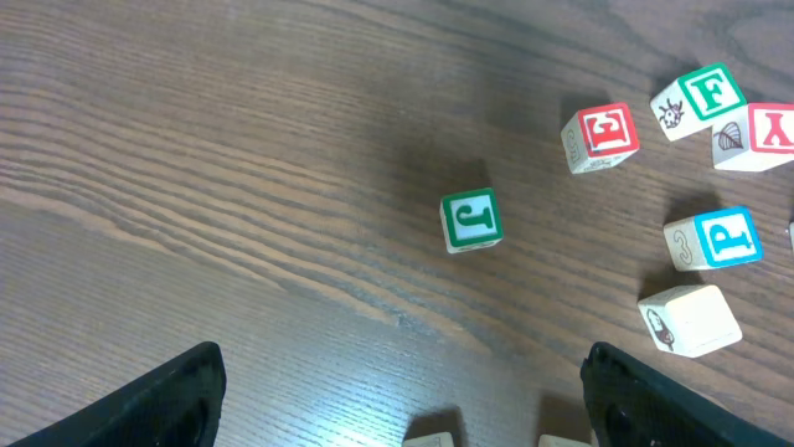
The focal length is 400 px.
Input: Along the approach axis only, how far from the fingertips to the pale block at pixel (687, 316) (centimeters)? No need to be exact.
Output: Around 10 centimetres.
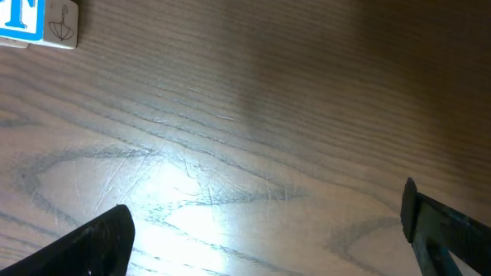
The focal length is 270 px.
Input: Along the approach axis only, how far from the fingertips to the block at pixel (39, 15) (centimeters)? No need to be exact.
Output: Around 9 centimetres.
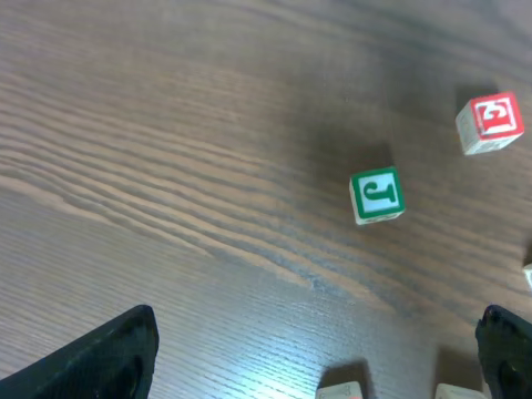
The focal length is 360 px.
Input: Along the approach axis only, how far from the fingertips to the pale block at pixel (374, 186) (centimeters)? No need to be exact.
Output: Around 14 centimetres.
